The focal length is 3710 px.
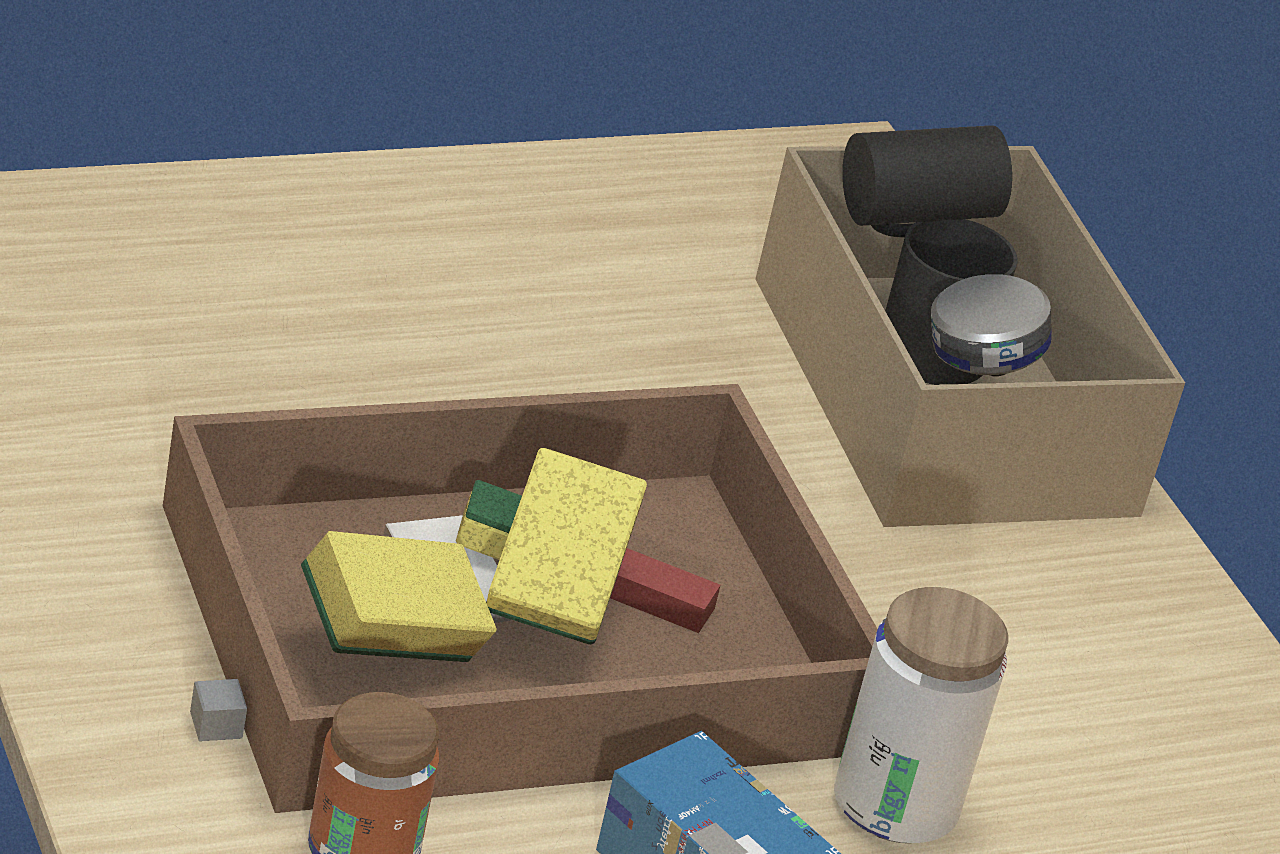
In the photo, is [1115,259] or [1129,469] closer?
[1129,469]

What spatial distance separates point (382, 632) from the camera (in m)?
2.310

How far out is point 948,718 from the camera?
88.96 inches

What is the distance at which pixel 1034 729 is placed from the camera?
2.442 metres

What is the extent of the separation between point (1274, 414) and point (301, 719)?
249.8 centimetres

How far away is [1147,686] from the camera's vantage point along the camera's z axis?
98.42 inches

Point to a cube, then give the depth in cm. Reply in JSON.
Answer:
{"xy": [218, 710], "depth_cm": 227.3}

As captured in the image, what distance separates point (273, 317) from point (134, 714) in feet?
1.474

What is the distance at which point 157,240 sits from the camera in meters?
2.713

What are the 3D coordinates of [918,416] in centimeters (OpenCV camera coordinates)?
(19.0, -0.7, 253.5)

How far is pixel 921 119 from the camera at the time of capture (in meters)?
4.914

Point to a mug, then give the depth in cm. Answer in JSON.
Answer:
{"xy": [926, 176], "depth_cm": 267.0}

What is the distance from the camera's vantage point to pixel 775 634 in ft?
8.097

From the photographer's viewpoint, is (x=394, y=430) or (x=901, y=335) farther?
(x=901, y=335)

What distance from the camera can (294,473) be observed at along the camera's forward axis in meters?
2.472

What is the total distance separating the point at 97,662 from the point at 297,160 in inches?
24.39

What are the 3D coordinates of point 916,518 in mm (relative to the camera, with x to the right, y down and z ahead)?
(194, 64, 2594)

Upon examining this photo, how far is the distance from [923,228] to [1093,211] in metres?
2.101

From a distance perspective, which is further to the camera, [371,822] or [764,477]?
[764,477]
